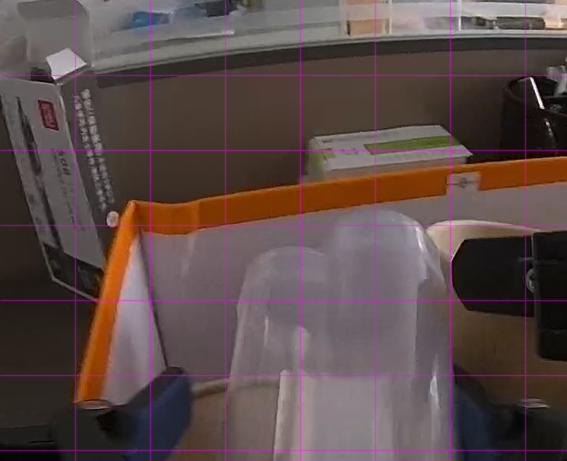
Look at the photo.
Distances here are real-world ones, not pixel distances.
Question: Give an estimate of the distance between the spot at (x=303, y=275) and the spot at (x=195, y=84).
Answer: around 24.5 centimetres

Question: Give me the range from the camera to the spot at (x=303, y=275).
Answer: around 12.4 centimetres

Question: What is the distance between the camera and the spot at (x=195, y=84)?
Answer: around 34.0 centimetres

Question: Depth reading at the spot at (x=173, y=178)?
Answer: around 36.5 centimetres

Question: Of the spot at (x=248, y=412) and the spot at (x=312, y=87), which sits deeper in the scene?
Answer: the spot at (x=312, y=87)

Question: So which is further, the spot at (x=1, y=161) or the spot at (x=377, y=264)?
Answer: the spot at (x=1, y=161)

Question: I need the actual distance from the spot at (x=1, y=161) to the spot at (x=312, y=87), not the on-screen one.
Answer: around 20.6 centimetres

